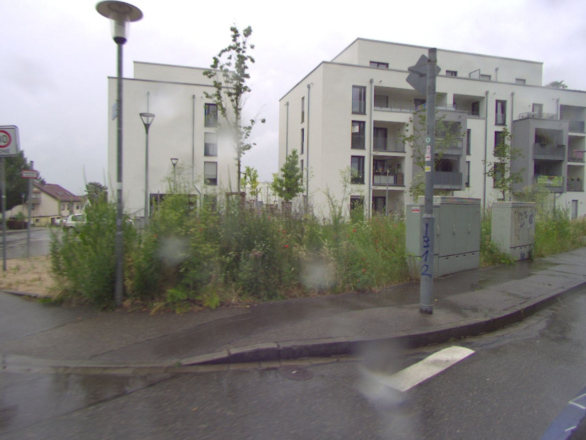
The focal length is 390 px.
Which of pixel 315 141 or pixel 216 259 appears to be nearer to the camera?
pixel 216 259

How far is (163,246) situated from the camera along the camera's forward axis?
5.33m

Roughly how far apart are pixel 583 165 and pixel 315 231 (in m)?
46.0

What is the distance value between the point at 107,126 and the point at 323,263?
36427mm

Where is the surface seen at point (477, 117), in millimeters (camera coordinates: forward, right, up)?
(37532, 17262, 9247)

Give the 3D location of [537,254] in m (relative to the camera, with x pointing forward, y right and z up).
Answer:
(12.23, 7.33, -0.99)

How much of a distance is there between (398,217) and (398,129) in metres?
28.5

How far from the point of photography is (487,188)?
3807 centimetres

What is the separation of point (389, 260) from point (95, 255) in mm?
5323

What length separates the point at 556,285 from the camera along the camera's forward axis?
24.8ft

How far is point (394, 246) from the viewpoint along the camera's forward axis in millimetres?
9028

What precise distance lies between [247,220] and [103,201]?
7.85 feet

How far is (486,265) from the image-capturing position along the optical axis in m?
9.81

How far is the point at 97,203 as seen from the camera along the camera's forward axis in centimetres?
635

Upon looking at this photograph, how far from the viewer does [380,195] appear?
37142 millimetres

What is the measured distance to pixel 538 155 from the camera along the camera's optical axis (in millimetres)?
37434

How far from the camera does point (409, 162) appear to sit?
35466 millimetres

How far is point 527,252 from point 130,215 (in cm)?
1094

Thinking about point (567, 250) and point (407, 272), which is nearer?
point (407, 272)

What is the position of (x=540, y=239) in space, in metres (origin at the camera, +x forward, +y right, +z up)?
(14.33, 8.71, -0.66)

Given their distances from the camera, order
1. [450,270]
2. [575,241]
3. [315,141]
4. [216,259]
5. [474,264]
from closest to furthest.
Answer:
1. [216,259]
2. [450,270]
3. [474,264]
4. [575,241]
5. [315,141]

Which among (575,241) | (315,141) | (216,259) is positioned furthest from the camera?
(315,141)

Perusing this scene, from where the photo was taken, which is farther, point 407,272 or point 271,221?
point 407,272
